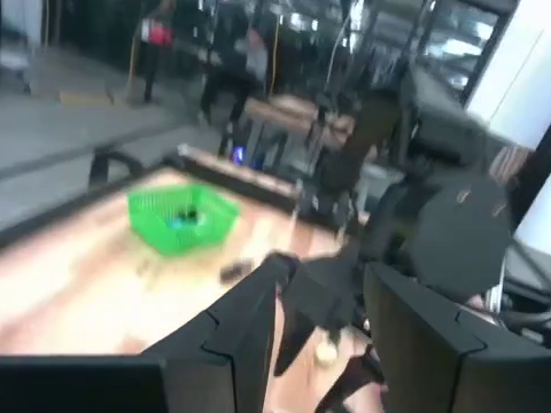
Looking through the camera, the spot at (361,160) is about 68 centimetres away.
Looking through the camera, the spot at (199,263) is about 56 centimetres away.
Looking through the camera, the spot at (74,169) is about 262 centimetres away.
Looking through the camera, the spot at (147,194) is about 59 centimetres away.
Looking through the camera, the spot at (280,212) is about 82 centimetres away.
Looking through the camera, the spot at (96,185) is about 64 centimetres away.
